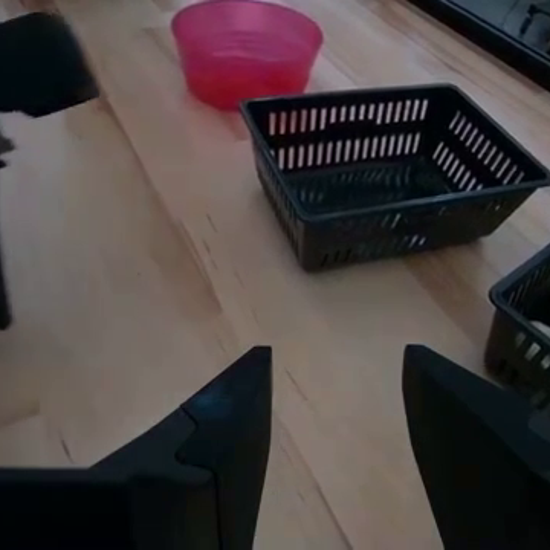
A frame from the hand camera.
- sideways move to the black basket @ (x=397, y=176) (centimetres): 6.4 right
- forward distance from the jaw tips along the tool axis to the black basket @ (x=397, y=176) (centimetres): 25.3
